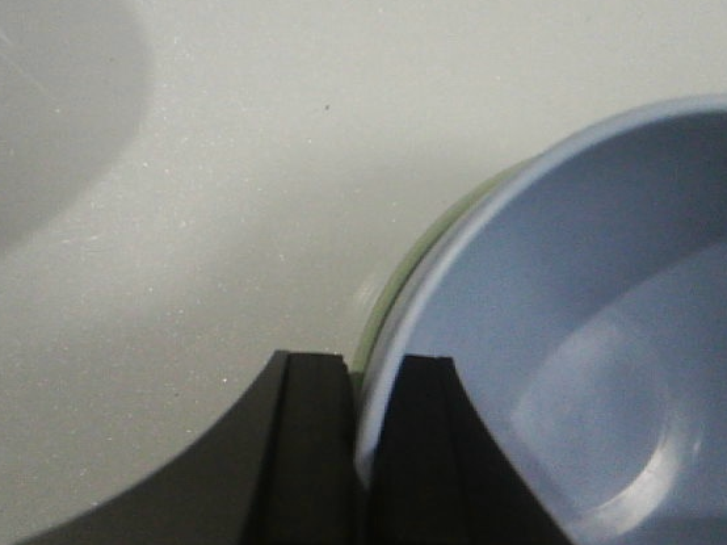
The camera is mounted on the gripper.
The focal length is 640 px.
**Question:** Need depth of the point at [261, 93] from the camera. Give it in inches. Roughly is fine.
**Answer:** 8

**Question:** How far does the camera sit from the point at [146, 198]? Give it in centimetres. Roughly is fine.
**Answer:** 19

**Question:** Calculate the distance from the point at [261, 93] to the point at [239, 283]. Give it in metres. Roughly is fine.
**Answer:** 0.06

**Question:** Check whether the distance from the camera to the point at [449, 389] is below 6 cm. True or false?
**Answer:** False

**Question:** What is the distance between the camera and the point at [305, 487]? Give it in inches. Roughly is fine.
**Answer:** 3

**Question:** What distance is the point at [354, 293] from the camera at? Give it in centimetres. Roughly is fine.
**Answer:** 20

